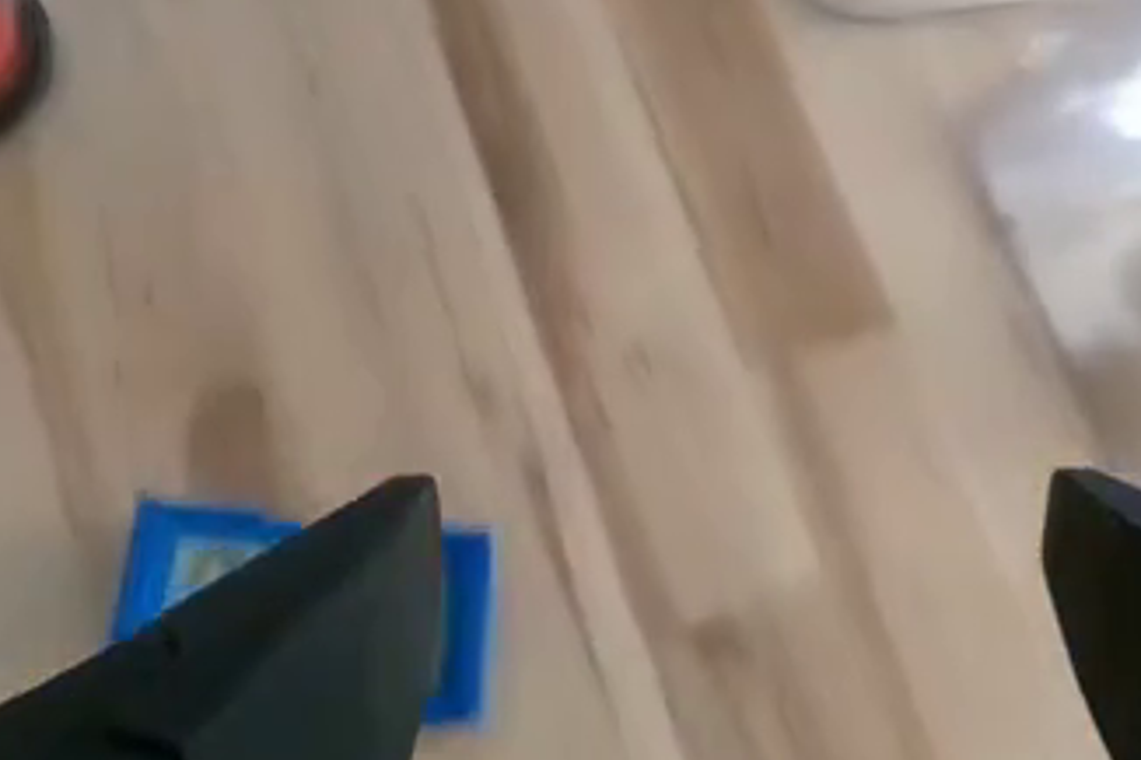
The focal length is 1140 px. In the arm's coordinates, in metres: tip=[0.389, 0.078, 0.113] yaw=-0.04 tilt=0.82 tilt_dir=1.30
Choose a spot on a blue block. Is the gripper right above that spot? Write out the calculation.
Blue block: at (467, 628)
Going straight down, the gripper lands at: (557, 674)
Gap right in the picture ≈ -0.019 m
Gap up in the picture ≈ 0.005 m
Picture right, in the arm's axes = (cos(yaw), sin(yaw)) = (cos(-0.04), sin(-0.04)) = (0.999, -0.040)
Picture up, in the arm's axes = (-sin(yaw), cos(yaw)) = (0.040, 0.999)
Move = gap right × picture right + gap up × picture up = -0.019 × (0.999, -0.040) + 0.005 × (0.040, 0.999) = (-0.019, 0.006) m
Goal = tip + move = (0.389, 0.078) + (-0.019, 0.006) = (0.370, 0.084) m
Length of the move = √((-0.019)² + 0.006²) = 0.01992 m
Lined up (within 0.02 m)? 0.01992 < 0.02, so yes
